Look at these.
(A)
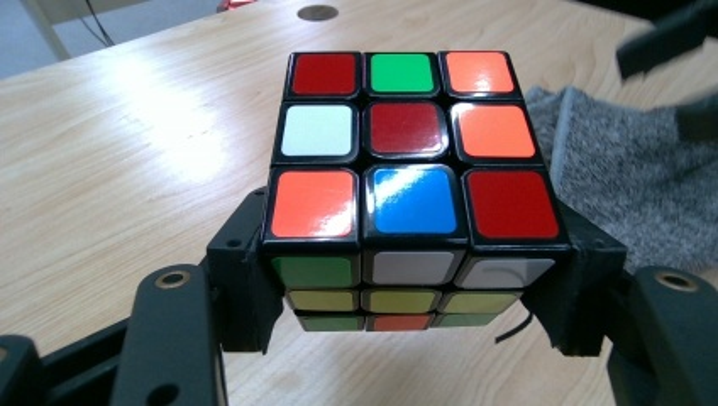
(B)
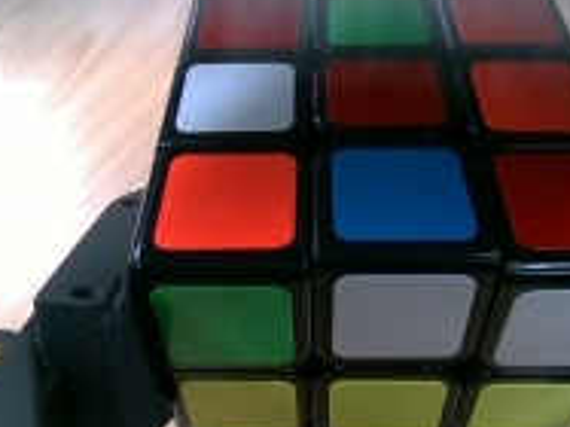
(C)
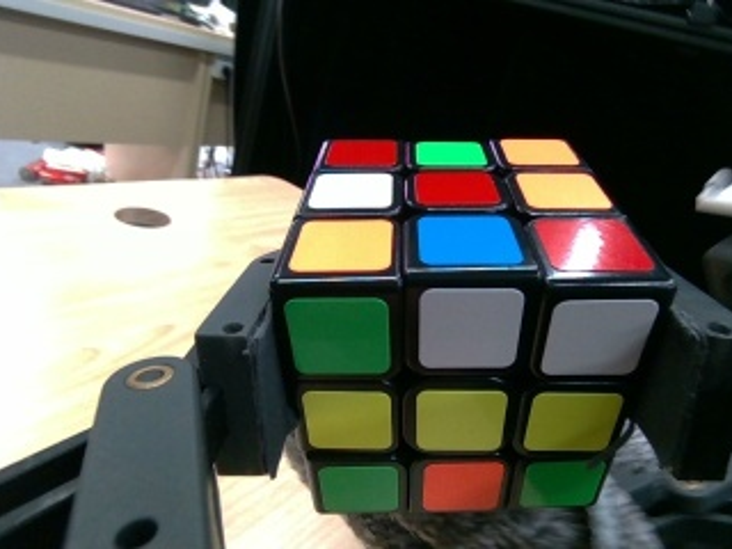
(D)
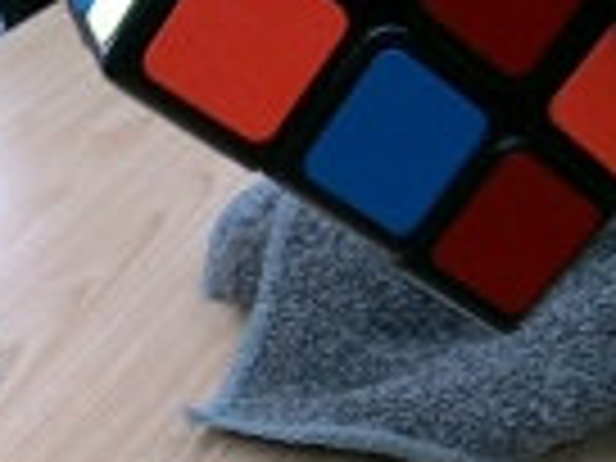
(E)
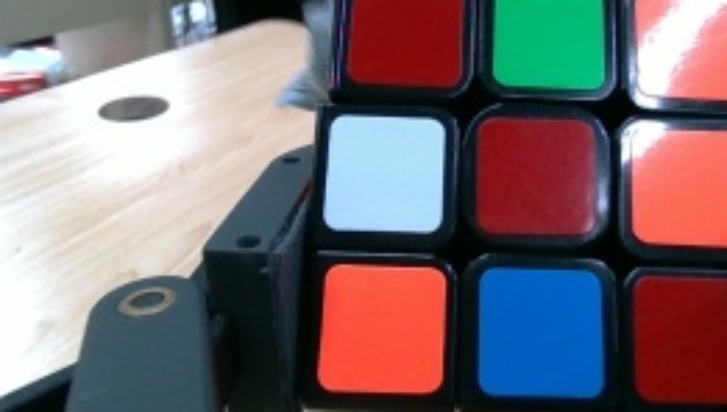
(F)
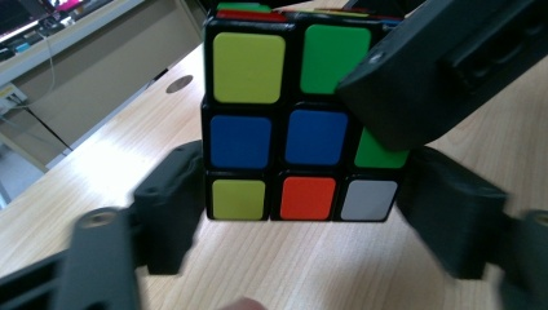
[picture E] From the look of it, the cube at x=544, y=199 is 0.082 m from the camera.
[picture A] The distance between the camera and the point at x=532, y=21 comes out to 0.416 m.
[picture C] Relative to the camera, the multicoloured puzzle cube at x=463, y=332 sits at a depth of 0.080 m.
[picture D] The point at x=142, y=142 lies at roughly 0.436 m from the camera.
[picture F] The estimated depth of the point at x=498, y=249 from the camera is 0.069 m.
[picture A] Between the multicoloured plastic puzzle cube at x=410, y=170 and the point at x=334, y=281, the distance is 0.029 m.
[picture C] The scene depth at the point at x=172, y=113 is 1.797 m.
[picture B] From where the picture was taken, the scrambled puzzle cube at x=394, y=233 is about 0.078 m away.
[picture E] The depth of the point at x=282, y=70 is 0.560 m.
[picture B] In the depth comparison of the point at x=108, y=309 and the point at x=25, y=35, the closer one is the point at x=108, y=309.
